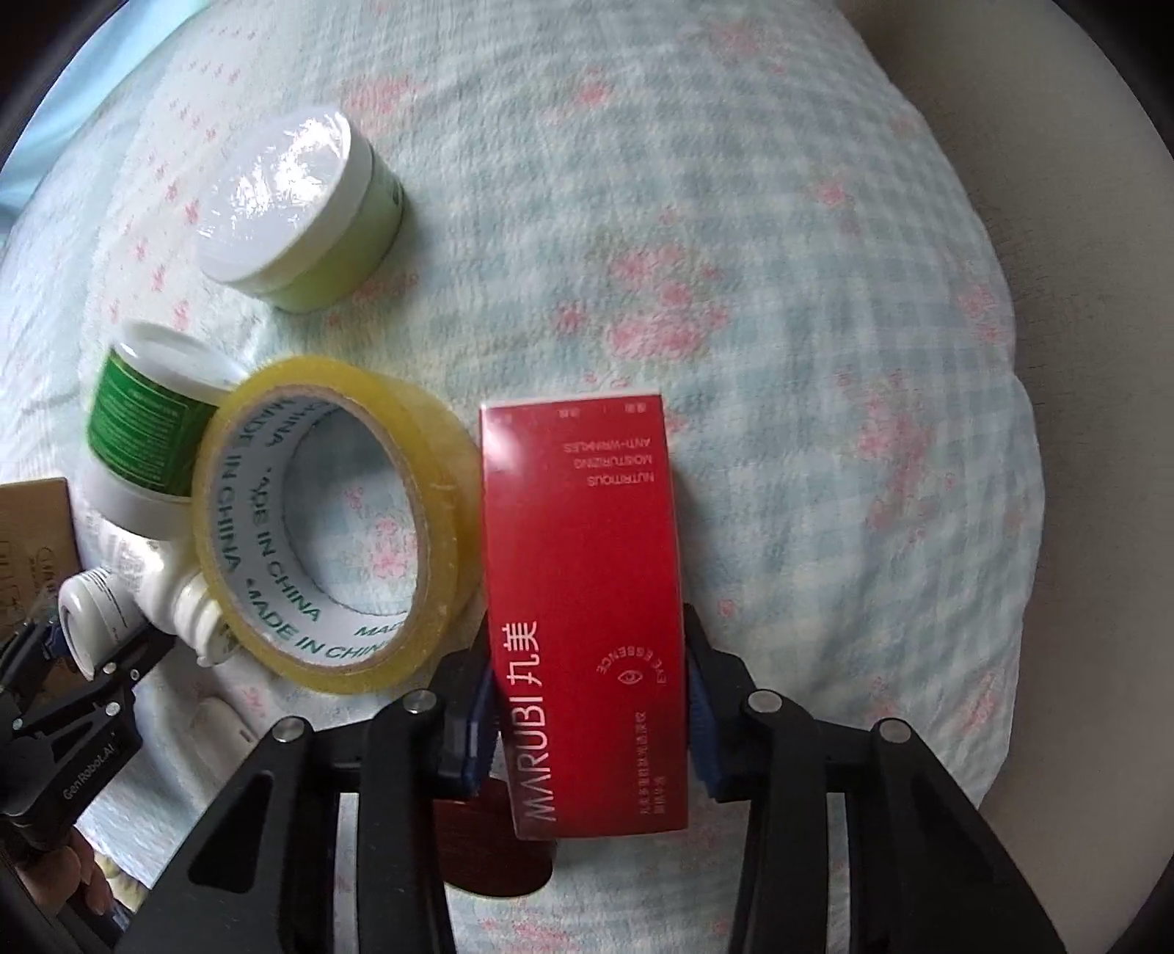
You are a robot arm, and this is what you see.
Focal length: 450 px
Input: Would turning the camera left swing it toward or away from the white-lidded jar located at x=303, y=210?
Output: toward
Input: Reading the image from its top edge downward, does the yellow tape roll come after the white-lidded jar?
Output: yes
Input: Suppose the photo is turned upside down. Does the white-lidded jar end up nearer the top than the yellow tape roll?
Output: no
